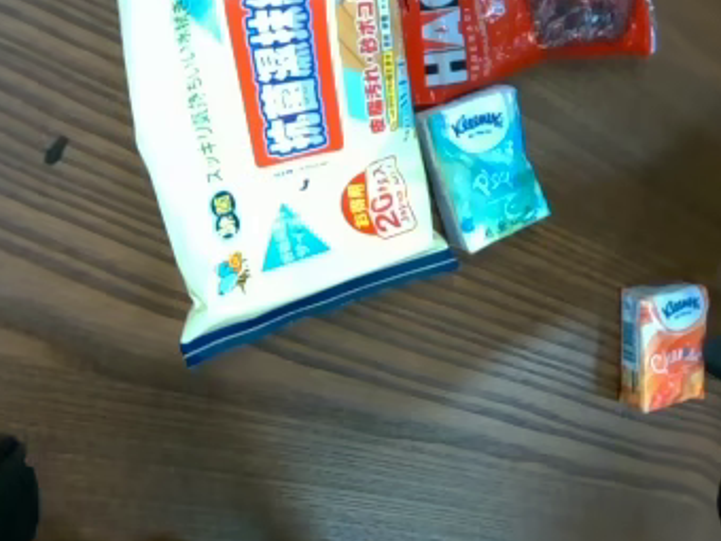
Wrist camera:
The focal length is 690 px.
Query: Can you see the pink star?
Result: No
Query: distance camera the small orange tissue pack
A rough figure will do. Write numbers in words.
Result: Forty-two centimetres
